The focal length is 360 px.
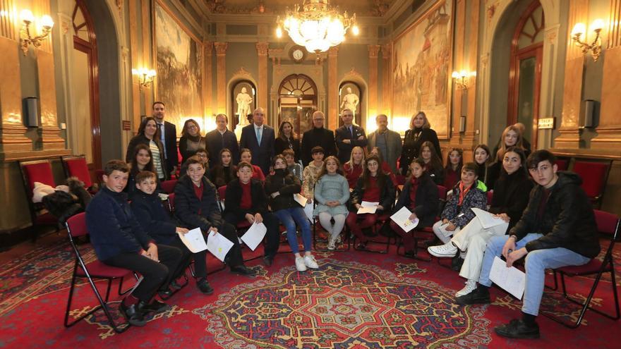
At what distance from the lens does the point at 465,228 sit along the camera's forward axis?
13.1 ft

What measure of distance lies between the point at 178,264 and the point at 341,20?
7.30 m

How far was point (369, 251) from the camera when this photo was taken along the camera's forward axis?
523 centimetres

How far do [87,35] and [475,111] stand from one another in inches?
354

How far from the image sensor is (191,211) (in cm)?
422

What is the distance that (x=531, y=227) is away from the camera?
11.3 feet

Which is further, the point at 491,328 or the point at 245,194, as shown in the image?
the point at 245,194

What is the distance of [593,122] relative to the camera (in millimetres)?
5938

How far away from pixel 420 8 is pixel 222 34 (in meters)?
7.97

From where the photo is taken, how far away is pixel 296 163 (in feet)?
22.3

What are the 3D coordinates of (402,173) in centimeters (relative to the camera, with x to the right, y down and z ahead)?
(182, -1, 721)

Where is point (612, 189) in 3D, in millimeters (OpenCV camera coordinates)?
(4550, 224, 5496)

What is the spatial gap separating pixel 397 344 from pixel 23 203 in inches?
222

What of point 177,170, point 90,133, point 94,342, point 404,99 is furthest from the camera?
point 404,99

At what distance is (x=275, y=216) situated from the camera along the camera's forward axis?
15.9 feet

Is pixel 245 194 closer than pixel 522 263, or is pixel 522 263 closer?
pixel 522 263

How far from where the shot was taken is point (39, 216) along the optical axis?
5.31 m

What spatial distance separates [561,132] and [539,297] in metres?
4.83

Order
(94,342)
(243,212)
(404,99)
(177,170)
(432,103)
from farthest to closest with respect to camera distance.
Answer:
(404,99) > (432,103) > (177,170) > (243,212) > (94,342)

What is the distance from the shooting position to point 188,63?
1283cm

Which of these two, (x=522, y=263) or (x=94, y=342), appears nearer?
(x=94, y=342)

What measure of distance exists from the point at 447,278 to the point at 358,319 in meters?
1.51

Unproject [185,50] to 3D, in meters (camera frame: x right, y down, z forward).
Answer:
(-4.28, -4.27, 12.53)
